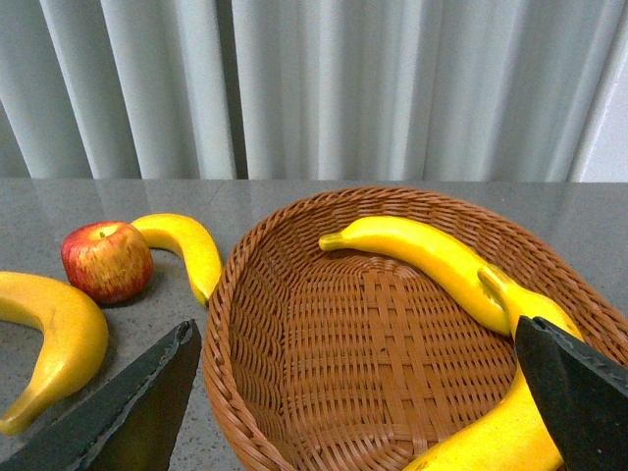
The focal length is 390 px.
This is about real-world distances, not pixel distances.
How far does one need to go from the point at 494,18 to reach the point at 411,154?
8.28 inches

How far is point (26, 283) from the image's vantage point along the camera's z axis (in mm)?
316

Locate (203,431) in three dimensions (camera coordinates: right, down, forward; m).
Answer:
(-0.071, 0.122, 0.247)

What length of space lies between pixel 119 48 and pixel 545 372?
0.62 meters

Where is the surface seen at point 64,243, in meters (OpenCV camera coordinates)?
(-0.221, 0.003, 0.341)

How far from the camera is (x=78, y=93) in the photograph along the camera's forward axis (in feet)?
1.86

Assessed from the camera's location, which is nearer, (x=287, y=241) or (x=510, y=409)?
(x=510, y=409)

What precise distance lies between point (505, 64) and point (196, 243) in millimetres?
486

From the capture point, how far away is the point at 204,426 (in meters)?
0.25

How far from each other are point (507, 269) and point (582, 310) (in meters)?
0.07

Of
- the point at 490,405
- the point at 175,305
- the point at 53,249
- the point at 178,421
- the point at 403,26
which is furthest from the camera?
the point at 403,26

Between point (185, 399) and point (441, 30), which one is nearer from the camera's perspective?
point (185, 399)

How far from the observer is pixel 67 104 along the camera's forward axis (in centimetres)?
60.1

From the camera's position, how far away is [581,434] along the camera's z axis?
0.08 meters

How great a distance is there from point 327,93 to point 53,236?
15.99 inches

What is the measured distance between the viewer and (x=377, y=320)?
0.32 meters

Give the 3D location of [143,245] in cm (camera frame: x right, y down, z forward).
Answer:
(-15.9, 0.5, 36.1)

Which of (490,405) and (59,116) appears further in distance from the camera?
(59,116)

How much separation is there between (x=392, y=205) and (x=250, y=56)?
311 mm

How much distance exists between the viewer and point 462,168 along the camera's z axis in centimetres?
63.3

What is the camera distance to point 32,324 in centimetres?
30.4

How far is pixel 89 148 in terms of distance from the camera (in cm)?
60.8

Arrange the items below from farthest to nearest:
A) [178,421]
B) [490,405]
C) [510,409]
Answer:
1. [490,405]
2. [510,409]
3. [178,421]
